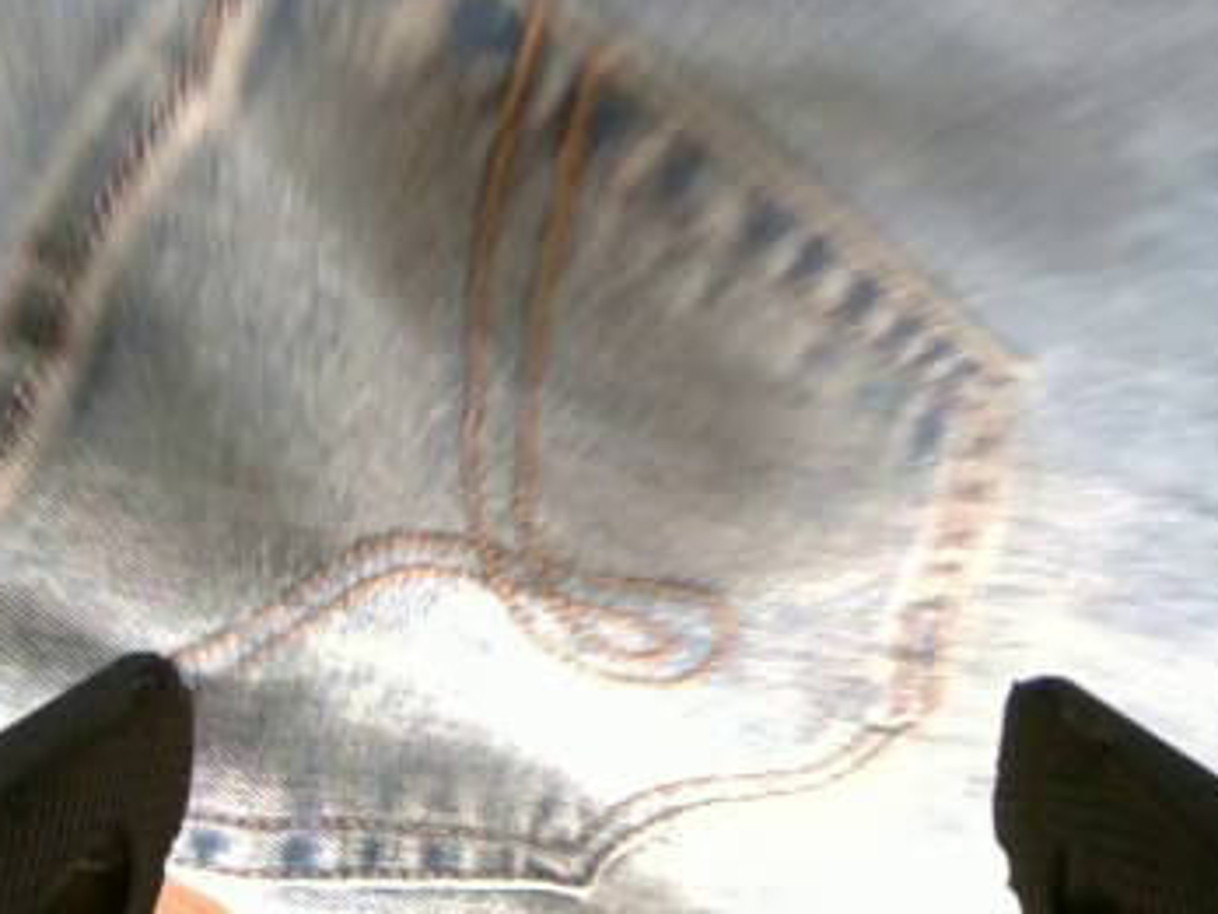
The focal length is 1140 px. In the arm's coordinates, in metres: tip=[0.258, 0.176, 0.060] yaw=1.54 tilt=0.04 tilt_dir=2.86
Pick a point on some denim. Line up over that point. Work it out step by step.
Denim: at (642, 225)
Where the gripper would land: (591, 348)
Error right in the picture: about 0.006 m
Error up in the picture: about 0.018 m
Picture right, in the arm's axes = (cos(yaw), sin(yaw)) = (cos(1.54), sin(1.54)) = (0.031, 1.000)
Picture up, in the arm's axes = (-sin(yaw), cos(yaw)) = (-1.000, 0.031)
Move = error right * picture right + error up * picture up = 0.006 * (0.031, 1.000) + 0.018 * (-1.000, 0.031) = (-0.018, 0.007) m
Target = tip + move = (0.258, 0.176) + (-0.018, 0.007) = (0.240, 0.183) m
Length of the move = sqrt((-0.018)^2 + 0.007^2) = 0.019 m
Already lined up (within 0.02 m)? 0.019 < 0.02, so yes
